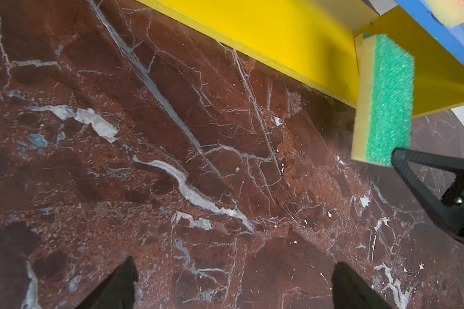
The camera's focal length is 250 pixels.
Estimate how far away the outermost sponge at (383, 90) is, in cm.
24.0
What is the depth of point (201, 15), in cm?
24.9
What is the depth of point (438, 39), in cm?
23.7
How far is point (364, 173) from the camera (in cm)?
35.7
